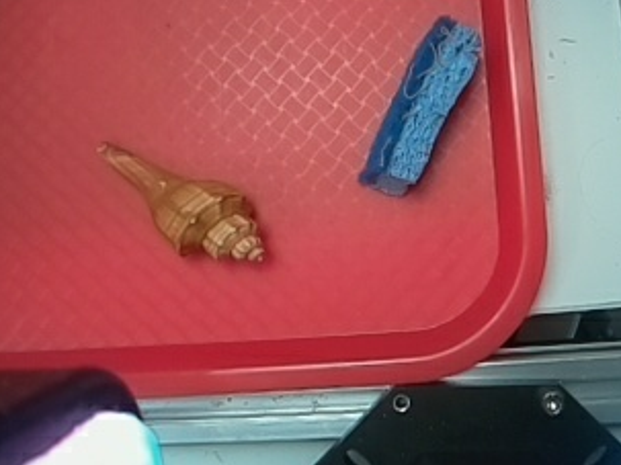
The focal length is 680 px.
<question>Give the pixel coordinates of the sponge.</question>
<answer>425,101</answer>
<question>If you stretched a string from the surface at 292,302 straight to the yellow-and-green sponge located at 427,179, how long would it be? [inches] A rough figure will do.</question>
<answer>Can't see any yellow-and-green sponge</answer>
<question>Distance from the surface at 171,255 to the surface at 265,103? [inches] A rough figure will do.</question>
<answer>3 in</answer>
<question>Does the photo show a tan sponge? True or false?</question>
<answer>False</answer>
